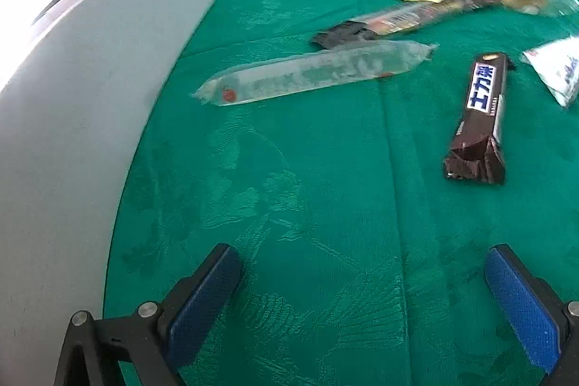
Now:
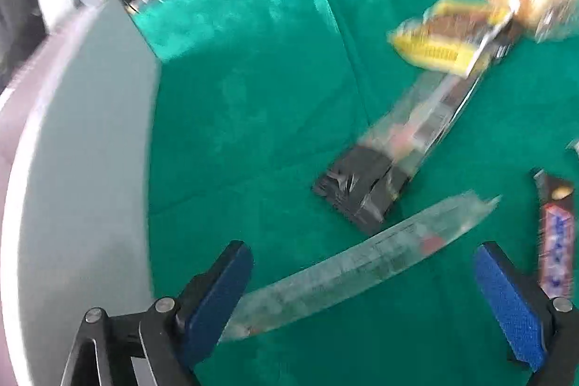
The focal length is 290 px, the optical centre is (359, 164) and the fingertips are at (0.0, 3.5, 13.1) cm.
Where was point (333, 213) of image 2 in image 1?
[319, 47]
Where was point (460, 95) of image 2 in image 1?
[430, 11]
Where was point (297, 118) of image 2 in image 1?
[311, 15]
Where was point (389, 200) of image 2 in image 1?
[358, 43]
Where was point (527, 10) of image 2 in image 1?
out of view
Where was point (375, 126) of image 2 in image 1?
[363, 16]
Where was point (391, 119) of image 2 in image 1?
[374, 14]
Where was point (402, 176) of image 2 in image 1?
[371, 33]
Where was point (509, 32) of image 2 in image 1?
[487, 0]
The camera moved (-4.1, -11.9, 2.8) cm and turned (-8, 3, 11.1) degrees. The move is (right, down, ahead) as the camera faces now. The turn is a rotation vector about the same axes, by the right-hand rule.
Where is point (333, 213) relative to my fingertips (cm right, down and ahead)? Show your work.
Match in image 1: (319, 47)
Lens distortion: small
With the camera's turn undone = (319, 47) rotated by (8, -3, -11.1) degrees = (272, 8)
Shift in y = 8 - 213 = -205 px
Pixels from centre = 8 - 164 = -156 px
Depth = (focal length * move down - pixels from centre * move ahead) / shift = (290 * (-11.9) - (-156) * 2.8) / (-205) = (-3451 - (-436.8)) / (-205) = -3014.2 / (-205) = 14.7 cm
Right of the camera = (x - centre x) * depth / focal length = (333 - 359) * 14.7 / 290 = -1.3 cm
Down from the camera = (y - centre y) * depth / focal length = (213 - 164) * 14.7 / 290 = 2.5 cm
From the fingertips = (right, down, depth) - fingertips = (-1.3, 2.5, 14.7) - (0.0, 3.5, 13.1) = (-1.3, -1.0, 1.6) cm
Between the fingers? no
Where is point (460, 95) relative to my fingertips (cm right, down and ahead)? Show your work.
Match in image 1: (430, 11)
Lens distortion: too large to triangulate
Depth by eye: about 16.1 cm
Right of the camera: about 5.9 cm
Down from the camera: about -4.0 cm
From the fingertips = (right, down, depth) - fingertips = (5.9, -4.0, 16.1) - (0.0, 3.5, 13.1) = (5.9, -7.5, 3.0) cm
Between the fingers? no
